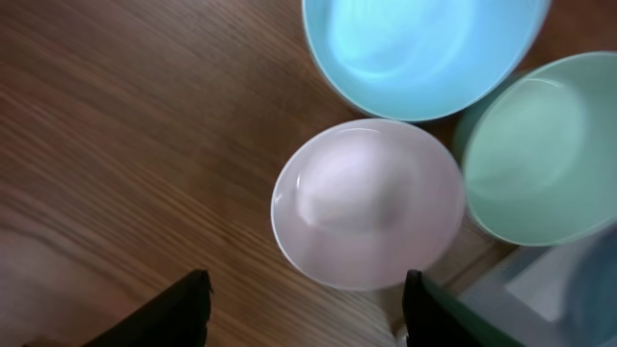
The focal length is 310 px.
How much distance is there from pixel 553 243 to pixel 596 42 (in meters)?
0.13

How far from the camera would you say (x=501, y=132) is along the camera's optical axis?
0.729ft

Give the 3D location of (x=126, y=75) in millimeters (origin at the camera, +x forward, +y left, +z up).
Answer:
(207, 121, 66)

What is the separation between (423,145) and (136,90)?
196 mm

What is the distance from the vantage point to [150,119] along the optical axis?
21.7cm

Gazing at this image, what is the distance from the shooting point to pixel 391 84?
8.12 inches

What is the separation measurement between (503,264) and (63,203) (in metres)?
0.36

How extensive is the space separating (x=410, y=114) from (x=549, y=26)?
0.12 m

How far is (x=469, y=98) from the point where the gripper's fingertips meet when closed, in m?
0.14

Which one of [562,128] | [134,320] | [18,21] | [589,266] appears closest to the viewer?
[134,320]

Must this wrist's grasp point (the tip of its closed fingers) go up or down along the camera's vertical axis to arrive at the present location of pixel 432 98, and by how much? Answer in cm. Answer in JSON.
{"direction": "up", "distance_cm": 7.9}

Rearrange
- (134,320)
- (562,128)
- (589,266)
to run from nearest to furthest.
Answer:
(134,320), (562,128), (589,266)

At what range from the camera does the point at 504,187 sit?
238 mm

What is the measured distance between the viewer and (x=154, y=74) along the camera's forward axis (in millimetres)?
207

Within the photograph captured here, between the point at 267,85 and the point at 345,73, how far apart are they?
5.2 centimetres

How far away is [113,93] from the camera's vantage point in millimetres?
211

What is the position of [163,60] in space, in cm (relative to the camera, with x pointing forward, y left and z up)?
(20.3, 9.5, 7.4)

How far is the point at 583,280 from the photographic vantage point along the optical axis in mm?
267

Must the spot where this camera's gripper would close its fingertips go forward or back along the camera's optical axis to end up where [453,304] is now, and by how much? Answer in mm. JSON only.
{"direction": "back", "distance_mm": 25}

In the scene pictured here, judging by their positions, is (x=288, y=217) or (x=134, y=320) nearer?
(x=134, y=320)

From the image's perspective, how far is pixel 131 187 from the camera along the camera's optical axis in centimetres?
23.6

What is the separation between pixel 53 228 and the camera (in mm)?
249

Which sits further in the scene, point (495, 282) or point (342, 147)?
point (495, 282)

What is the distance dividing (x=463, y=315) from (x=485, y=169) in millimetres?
197

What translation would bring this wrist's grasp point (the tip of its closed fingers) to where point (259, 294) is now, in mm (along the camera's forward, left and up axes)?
(180, 42, -72)

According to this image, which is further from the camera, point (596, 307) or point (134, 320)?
point (596, 307)

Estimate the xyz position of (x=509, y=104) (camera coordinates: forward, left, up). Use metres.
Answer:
(0.215, -0.139, 0.048)
